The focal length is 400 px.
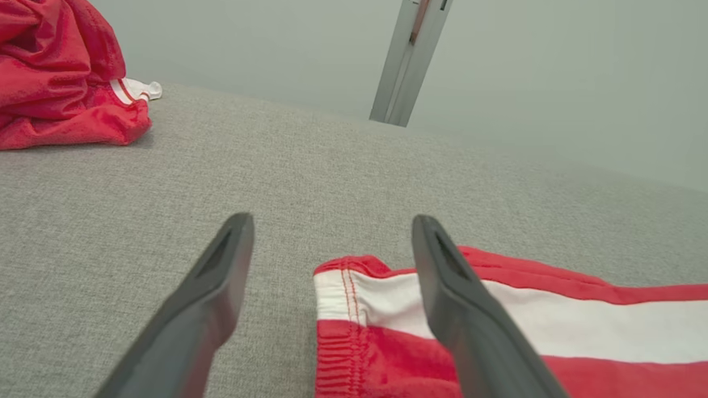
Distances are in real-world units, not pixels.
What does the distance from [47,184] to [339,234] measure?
19.8 centimetres

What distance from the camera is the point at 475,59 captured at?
2.471 feet

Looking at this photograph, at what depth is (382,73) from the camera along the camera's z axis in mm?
765

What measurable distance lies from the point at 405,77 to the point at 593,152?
461 millimetres

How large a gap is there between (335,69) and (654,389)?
2.239 feet

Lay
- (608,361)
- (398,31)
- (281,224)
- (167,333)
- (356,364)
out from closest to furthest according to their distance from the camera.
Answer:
(167,333)
(356,364)
(608,361)
(281,224)
(398,31)

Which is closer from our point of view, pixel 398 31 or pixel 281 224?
pixel 281 224

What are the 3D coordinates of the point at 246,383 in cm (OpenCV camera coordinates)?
(-5.0, 8.6, 17.8)

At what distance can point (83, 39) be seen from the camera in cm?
31.3

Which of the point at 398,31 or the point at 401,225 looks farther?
the point at 398,31

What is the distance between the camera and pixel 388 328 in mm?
169

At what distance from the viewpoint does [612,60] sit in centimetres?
78.1

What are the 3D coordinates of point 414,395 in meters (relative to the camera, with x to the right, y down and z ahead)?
(0.022, 0.073, 0.147)

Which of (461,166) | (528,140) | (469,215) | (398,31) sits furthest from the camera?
(528,140)

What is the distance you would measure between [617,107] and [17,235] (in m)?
0.99

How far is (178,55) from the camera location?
70.3cm

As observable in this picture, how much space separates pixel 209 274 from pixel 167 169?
232mm

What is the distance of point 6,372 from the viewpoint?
153 mm

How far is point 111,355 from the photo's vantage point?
171mm

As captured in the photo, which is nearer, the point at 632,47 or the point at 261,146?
the point at 261,146

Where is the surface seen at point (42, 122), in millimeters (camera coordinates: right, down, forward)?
(-235, -59, 276)

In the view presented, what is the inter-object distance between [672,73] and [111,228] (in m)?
1.00

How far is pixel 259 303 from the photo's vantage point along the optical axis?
0.695ft
